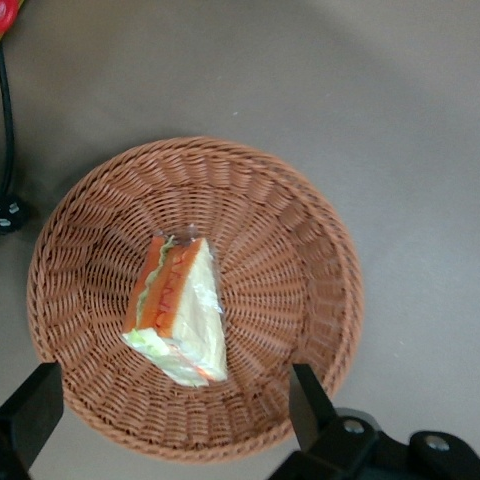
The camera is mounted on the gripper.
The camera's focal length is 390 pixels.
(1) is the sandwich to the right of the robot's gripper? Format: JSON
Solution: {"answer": false}
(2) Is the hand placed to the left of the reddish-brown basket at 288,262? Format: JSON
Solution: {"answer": true}
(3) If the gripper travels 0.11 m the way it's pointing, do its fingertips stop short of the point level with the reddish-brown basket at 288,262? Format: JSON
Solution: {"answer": true}
